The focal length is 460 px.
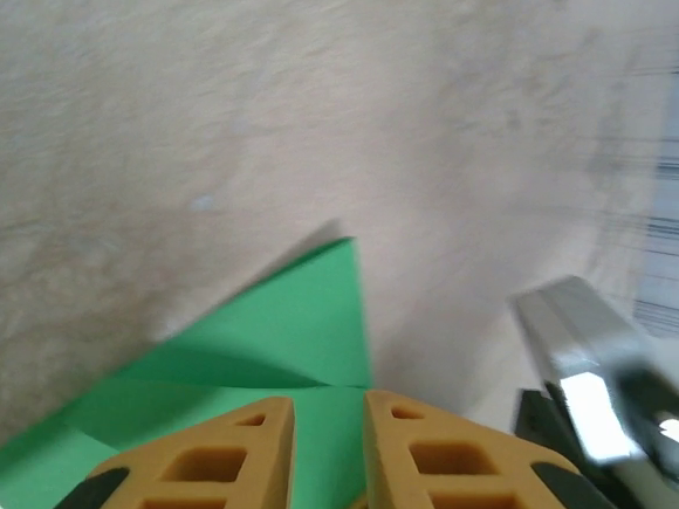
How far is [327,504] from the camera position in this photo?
6.17 inches

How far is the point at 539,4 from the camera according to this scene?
0.209 meters

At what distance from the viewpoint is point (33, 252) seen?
7.8 cm

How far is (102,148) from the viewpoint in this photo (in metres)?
0.083

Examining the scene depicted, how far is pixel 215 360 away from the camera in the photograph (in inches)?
4.39

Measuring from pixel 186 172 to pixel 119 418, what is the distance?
55 mm

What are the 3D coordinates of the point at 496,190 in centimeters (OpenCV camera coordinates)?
(7.3, -3.0, 21.4)

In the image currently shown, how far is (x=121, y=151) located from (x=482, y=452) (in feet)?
0.270

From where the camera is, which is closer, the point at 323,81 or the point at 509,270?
the point at 323,81

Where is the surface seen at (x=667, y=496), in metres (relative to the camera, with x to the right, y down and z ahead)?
(0.086, 0.064, 0.124)

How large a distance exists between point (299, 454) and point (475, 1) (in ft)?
0.561

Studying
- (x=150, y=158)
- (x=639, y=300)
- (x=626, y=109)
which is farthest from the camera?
(x=639, y=300)

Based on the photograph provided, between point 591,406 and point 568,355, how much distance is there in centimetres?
1.5

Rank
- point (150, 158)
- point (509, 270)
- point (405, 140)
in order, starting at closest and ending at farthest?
point (150, 158)
point (405, 140)
point (509, 270)

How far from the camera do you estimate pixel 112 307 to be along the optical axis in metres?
0.091

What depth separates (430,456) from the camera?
0.240 feet

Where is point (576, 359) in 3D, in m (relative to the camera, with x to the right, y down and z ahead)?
(0.061, 0.027, 0.120)

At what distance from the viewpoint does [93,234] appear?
85 mm

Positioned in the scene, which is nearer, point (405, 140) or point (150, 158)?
point (150, 158)

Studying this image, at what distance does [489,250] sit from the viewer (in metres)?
0.221

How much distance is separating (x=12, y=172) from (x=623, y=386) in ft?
0.456

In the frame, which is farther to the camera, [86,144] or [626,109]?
[626,109]

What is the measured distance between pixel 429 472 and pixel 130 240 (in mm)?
70
